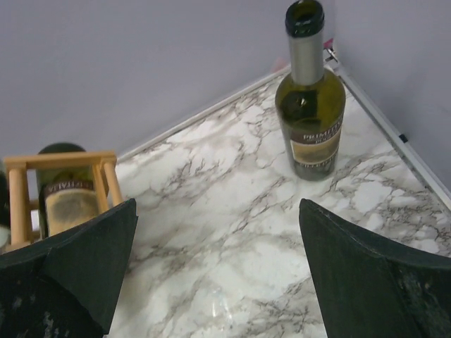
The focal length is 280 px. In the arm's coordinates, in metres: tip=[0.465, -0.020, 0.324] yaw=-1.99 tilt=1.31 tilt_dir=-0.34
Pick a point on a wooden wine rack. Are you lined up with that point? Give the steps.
Wooden wine rack: at (102, 161)
Going straight down, the gripper lands at: (285, 263)
Offset right in the picture ≈ -0.214 m
Offset up in the picture ≈ 0.125 m
Picture right, in the arm's axes = (cos(yaw), sin(yaw)) = (cos(-1.99), sin(-1.99)) = (-0.407, -0.913)
Picture up, in the arm's axes = (-sin(yaw), cos(yaw)) = (0.913, -0.407)
Move = offset right · picture right + offset up · picture up = -0.214 · (-0.407, -0.913) + 0.125 · (0.913, -0.407) = (0.201, 0.145) m
Goal = tip + move = (0.465, -0.020) + (0.201, 0.145) = (0.666, 0.125) m
Length of the move = √(0.201² + 0.145²) = 0.248 m
Lined up (within 0.02 m)? 0.248 ≥ 0.02, so no
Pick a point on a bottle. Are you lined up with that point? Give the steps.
Bottle: at (311, 95)
Going straight down, the gripper lands at: (285, 263)
Offset right in the picture ≈ 0.063 m
Offset up in the picture ≈ 0.131 m
Picture right, in the arm's axes = (cos(yaw), sin(yaw)) = (cos(-1.99), sin(-1.99)) = (-0.407, -0.913)
Picture up, in the arm's axes = (-sin(yaw), cos(yaw)) = (0.913, -0.407)
Move = offset right · picture right + offset up · picture up = 0.063 · (-0.407, -0.913) + 0.131 · (0.913, -0.407) = (0.094, -0.111) m
Goal = tip + move = (0.465, -0.020) + (0.094, -0.111) = (0.559, -0.131) m
Length of the move = √(0.094² + (-0.111)²) = 0.145 m
Lined up (within 0.02 m)? 0.145 ≥ 0.02, so no
